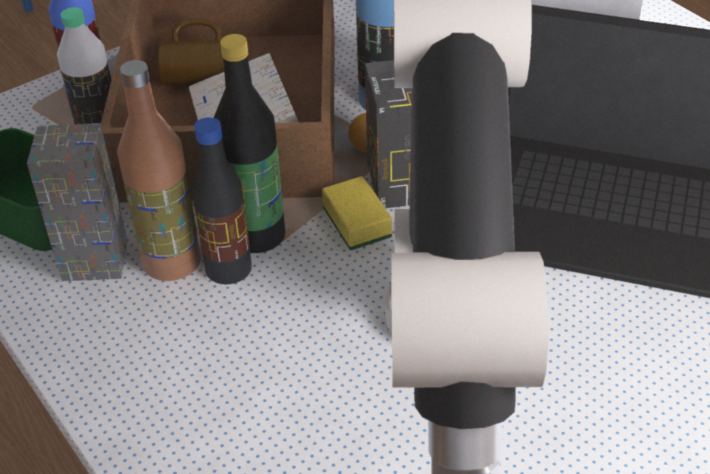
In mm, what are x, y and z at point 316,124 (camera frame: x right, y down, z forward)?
(-49, -146, 1464)

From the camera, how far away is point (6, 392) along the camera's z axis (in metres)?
2.391

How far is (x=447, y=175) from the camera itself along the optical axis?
2.803 ft

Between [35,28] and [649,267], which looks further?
[35,28]

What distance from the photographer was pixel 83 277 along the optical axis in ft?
4.707

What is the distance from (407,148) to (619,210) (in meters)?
0.293

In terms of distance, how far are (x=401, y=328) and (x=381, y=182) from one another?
0.706 meters

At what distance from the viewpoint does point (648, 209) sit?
4.876 feet

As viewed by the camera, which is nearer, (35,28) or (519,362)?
(519,362)

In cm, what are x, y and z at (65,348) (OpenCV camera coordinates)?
(-34.8, 13.4, 135.8)

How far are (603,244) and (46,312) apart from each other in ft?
2.317

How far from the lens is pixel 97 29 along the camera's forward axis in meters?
1.680

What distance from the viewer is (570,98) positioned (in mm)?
1532

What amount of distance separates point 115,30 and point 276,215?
2.113 m

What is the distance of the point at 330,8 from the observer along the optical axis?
1661 mm

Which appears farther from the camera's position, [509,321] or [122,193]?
[122,193]

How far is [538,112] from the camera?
1.559 meters
